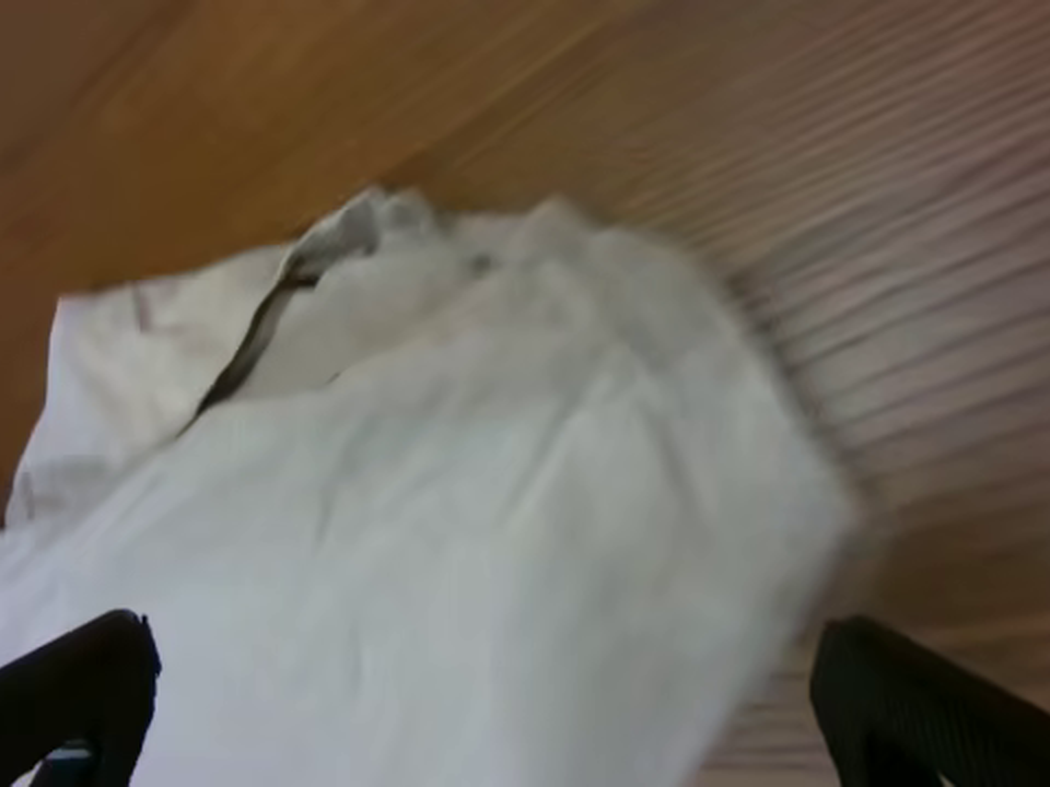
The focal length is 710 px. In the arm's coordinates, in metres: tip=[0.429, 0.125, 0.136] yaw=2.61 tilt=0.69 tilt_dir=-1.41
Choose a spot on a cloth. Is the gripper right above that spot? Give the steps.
Cloth: at (469, 549)
Spot straight below the gripper: (665, 556)
Offset right in the image ~ -0.055 m
Offset up in the image ~ -0.001 m
Image right, in the arm's axes = (cos(yaw), sin(yaw)) = (cos(2.61), sin(2.61)) = (-0.862, 0.507)
Image up, in the arm's axes = (-sin(yaw), cos(yaw)) = (-0.507, -0.862)
Move = offset right * image right + offset up * image up = -0.055 * (-0.862, 0.507) + (-0.001) * (-0.507, -0.862) = (0.048, -0.027) m
Target = tip + move = (0.429, 0.125) + (0.048, -0.027) = (0.477, 0.098) m
Length of the move = sqrt(0.048**2 + (-0.027)**2) = 0.055 m
Lined up (within 0.02 m)? 0.055 >= 0.02, so no
